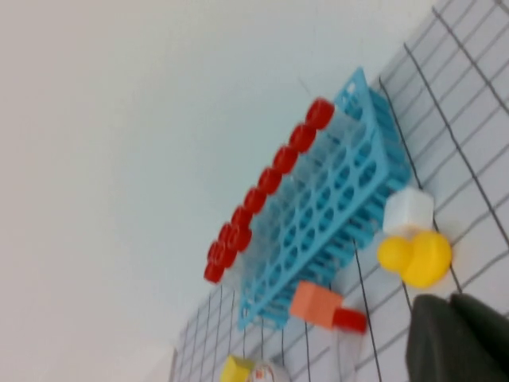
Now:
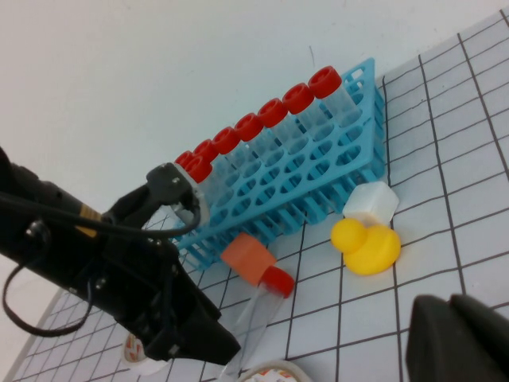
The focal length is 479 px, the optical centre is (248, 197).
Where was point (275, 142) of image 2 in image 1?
[299, 183]
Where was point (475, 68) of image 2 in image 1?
[460, 37]
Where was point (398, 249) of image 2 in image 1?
[448, 250]
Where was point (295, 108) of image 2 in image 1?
[303, 147]
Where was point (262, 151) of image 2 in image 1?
[292, 195]
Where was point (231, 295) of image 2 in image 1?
[314, 347]
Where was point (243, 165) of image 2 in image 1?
[280, 215]
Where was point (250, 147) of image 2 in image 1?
[278, 197]
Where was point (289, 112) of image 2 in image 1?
[299, 153]
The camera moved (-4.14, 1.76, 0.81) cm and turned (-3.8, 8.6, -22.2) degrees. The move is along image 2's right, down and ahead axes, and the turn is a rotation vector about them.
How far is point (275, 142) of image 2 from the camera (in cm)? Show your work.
In image 1: (299, 183)
Lens distortion: small
With the camera's turn undone = (299, 183) rotated by (3.8, -8.6, 22.2) degrees = (236, 159)
Disparity in x = 236 - 275 = -39 px
Pixels from centre = 236 - 248 = -12 px
Depth = (focal length × move right - pixels from centre × move ahead) / disparity = (479 × (-4.14) - (-12) × 0.81) / (-39) = (-1983.06 - (-9.72)) / (-39) = -1973.34 / (-39) = 50.6 cm
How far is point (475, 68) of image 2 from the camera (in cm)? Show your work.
In image 1: (460, 37)
Lens distortion: small
With the camera's turn undone = (460, 37) rotated by (3.8, -8.6, 22.2) degrees = (431, 88)
Disparity in x = 431 - 475 = -44 px
Pixels from centre = 431 - 248 = 183 px
Depth = (focal length × move right - pixels from centre × move ahead) / disparity = (479 × (-4.14) - 183 × 0.81) / (-44) = (-1983.06 - 148.23) / (-44) = -2131.29 / (-44) = 48.4 cm
